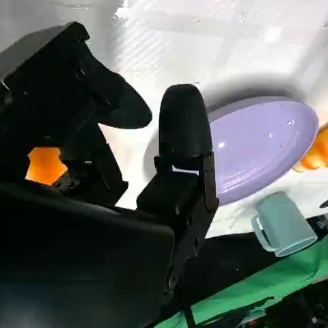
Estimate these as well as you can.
The estimated depth of point 297,260 from the camera is 0.97m.
The estimated depth of the plate near 262,147 from the camera is 0.33m.
The estimated depth of point 268,24 from the camera is 0.19m.
The estimated depth of point 304,13 from the camera is 0.19m.
The estimated depth of point 299,243 from the camera is 0.44m.
